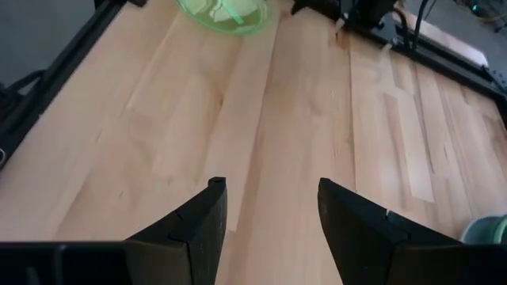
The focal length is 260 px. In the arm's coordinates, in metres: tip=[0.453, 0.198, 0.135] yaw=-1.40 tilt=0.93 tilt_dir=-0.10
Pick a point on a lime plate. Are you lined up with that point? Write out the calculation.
Lime plate: pixel (222, 16)
Where the gripper would land if lowered vertically: (207, 241)
Offset right in the picture ~ -0.009 m (measured in the arm's xy plane; from this camera angle, the point appears right of the landing spot)
Offset up in the picture ~ 0.304 m
Picture right, in the arm's axes = (cos(yaw), sin(yaw)) = (cos(-1.40), sin(-1.40)) = (0.170, -0.985)
Picture up, in the arm's axes = (-sin(yaw), cos(yaw)) = (0.985, 0.170)
Move = offset right * picture right + offset up * picture up = -0.009 * (0.170, -0.985) + 0.304 * (0.985, 0.170) = (0.298, 0.061) m
Goal = tip + move = (0.453, 0.198) + (0.298, 0.061) = (0.751, 0.259) m
Distance to move = sqrt(0.298**2 + 0.061**2) = 0.304 m
Lined up (within 0.02 m)? 0.304 >= 0.02, so no
